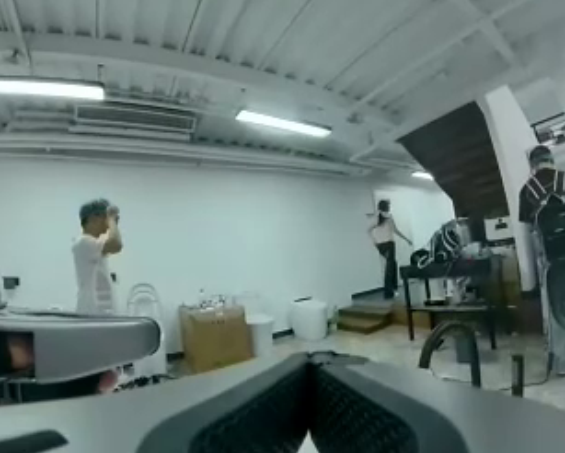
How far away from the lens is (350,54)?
2262 mm

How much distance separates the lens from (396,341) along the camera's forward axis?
2857 millimetres

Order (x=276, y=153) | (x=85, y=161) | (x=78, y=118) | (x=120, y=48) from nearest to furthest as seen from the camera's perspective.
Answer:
(x=120, y=48)
(x=78, y=118)
(x=85, y=161)
(x=276, y=153)

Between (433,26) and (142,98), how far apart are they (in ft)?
9.148

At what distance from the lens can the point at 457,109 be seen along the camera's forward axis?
10.019 feet

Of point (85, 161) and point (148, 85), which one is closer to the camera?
point (148, 85)

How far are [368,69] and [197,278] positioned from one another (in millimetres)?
3111

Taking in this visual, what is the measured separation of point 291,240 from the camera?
4.139 m

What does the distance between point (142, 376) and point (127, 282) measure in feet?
3.650

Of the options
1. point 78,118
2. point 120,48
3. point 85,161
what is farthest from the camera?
point 85,161

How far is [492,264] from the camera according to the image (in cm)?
234.2

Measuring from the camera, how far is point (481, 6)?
153.9cm

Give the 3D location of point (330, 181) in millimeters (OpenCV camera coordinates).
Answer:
(828, -786, 4717)

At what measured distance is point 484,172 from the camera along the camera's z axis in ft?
11.701

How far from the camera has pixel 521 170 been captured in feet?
8.728

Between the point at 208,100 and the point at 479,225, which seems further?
the point at 479,225

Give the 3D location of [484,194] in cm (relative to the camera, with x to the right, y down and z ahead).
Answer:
(327.6, -50.9, 380.7)

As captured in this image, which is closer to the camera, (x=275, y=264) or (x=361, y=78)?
(x=361, y=78)

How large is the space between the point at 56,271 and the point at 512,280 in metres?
4.958

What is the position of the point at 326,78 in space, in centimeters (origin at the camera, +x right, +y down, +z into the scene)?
(43.8, -153.3, 261.8)

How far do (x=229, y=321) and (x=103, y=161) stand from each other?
7.924ft

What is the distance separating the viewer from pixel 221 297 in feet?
11.145

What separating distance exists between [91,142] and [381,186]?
4.889m
